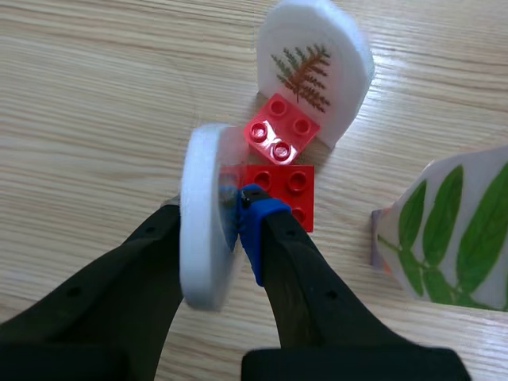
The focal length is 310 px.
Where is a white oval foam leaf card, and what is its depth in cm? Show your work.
Position in the image: (216, 154)
Opposite edges: (205, 308), (217, 123)
Span in pixels = sqrt((217 - 205)**2 + (308 - 123)**2) = 185 px
True span ~ 5.3 cm
Depth = focal length * true span / span in pixels = 310 * 5.3 / 185 = 8.9 cm
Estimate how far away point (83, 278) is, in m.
0.066
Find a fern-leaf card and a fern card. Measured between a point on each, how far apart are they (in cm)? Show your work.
Fern-leaf card: at (314, 55), depth ~ 12.6 cm
Fern card: at (440, 238), depth ~ 11.1 cm
Difference across the image ~ 8.4 cm
Depth difference = 12.6 - 11.1 = 1.5 cm
Distance = sqrt(difference across the image**2 + depth difference**2) = sqrt(8.4**2 + 1.5**2) = 8.5 cm
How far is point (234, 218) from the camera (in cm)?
11.2
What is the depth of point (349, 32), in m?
0.109
